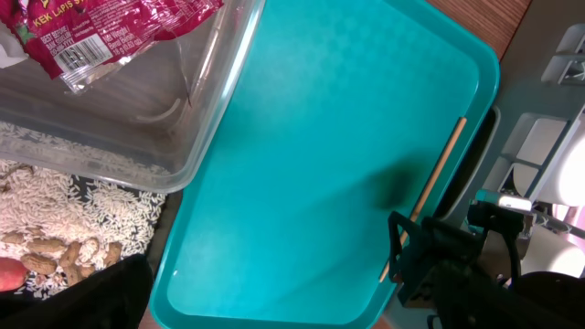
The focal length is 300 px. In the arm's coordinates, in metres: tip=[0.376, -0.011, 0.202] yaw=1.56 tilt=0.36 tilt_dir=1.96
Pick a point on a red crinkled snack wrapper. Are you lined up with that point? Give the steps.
Red crinkled snack wrapper: pixel (78, 33)
Spot straight below the gripper: (221, 135)
Error right in the picture ≈ -0.093 m
Error up in the picture ≈ 0.083 m
Picture right, in the arm's axes = (cos(yaw), sin(yaw)) = (cos(1.56), sin(1.56)) = (0.011, 1.000)
Picture up, in the arm's axes = (-sin(yaw), cos(yaw)) = (-1.000, 0.011)
Move = error right × picture right + error up × picture up = -0.093 × (0.011, 1.000) + 0.083 × (-1.000, 0.011) = (-0.084, -0.092) m
Target = tip + move = (0.376, -0.011) + (-0.084, -0.092) = (0.292, -0.103) m
Length of the move = √((-0.084)² + (-0.092)²) = 0.125 m
Lined up (within 0.02 m)? 0.125 ≥ 0.02, so no
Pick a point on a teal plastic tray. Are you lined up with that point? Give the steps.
Teal plastic tray: pixel (366, 72)
Spot straight below the gripper: (221, 135)
Error right in the picture ≈ 0.151 m
Error up in the picture ≈ 0.058 m
Picture right, in the arm's axes = (cos(yaw), sin(yaw)) = (cos(1.56), sin(1.56)) = (0.011, 1.000)
Picture up, in the arm's axes = (-sin(yaw), cos(yaw)) = (-1.000, 0.011)
Move = error right × picture right + error up × picture up = 0.151 × (0.011, 1.000) + 0.058 × (-1.000, 0.011) = (-0.056, 0.152) m
Target = tip + move = (0.376, -0.011) + (-0.056, 0.152) = (0.320, 0.141) m
Length of the move = √((-0.056)² + 0.152²) = 0.162 m
Lined up (within 0.02 m)? 0.162 ≥ 0.02, so no
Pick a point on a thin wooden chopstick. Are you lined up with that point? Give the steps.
Thin wooden chopstick: pixel (462, 122)
Spot straight below the gripper: (221, 135)
Error right in the picture ≈ 0.287 m
Error up in the picture ≈ 0.001 m
Picture right, in the arm's axes = (cos(yaw), sin(yaw)) = (cos(1.56), sin(1.56)) = (0.011, 1.000)
Picture up, in the arm's axes = (-sin(yaw), cos(yaw)) = (-1.000, 0.011)
Move = error right × picture right + error up × picture up = 0.287 × (0.011, 1.000) + 0.001 × (-1.000, 0.011) = (0.002, 0.287) m
Target = tip + move = (0.376, -0.011) + (0.002, 0.287) = (0.378, 0.276) m
Length of the move = √(0.002² + 0.287²) = 0.287 m
Lined up (within 0.02 m)? 0.287 ≥ 0.02, so no
